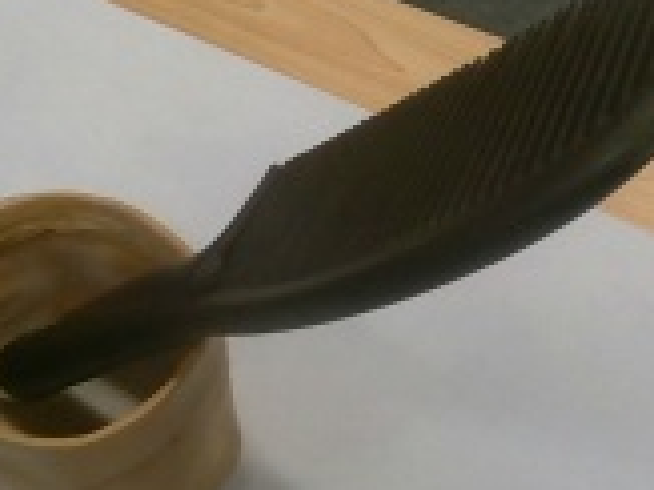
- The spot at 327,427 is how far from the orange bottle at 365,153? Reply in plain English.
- I can't spot any orange bottle.
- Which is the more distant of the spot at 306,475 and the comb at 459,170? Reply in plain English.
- The spot at 306,475 is the more distant one.
